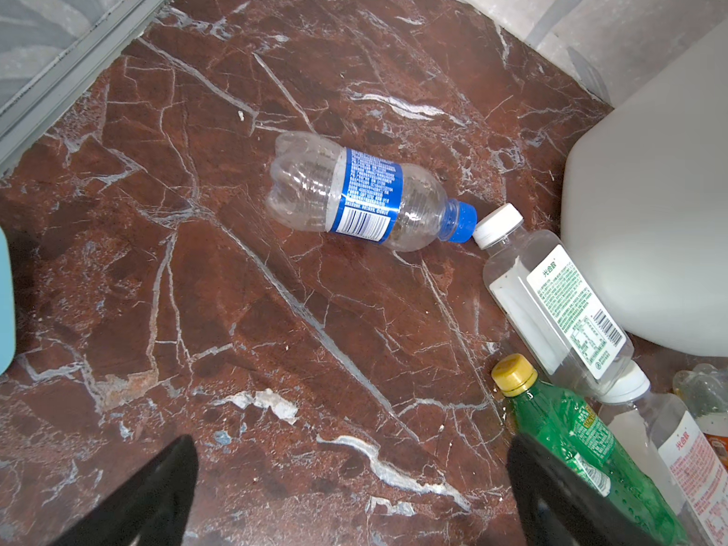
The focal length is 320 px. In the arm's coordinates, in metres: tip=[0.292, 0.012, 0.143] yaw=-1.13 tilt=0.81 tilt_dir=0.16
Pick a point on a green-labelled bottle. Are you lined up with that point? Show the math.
Green-labelled bottle: at (553, 413)
Going straight down, the gripper lands at: (294, 415)
Gap right in the picture ≈ 0.187 m
Gap up in the picture ≈ -0.002 m
Picture right, in the arm's axes = (cos(yaw), sin(yaw)) = (cos(-1.13), sin(-1.13)) = (0.427, -0.904)
Picture up, in the arm's axes = (-sin(yaw), cos(yaw)) = (0.904, 0.427)
Move = gap right · picture right + gap up · picture up = 0.187 · (0.427, -0.904) + (-0.002) · (0.904, 0.427) = (0.078, -0.170) m
New position = tip + move = (0.292, 0.012) + (0.078, -0.170) = (0.370, -0.158) m
Length of the move = √(0.078² + (-0.170)²) = 0.187 m
Lined up (within 0.02 m)? 0.187 ≥ 0.02, so no
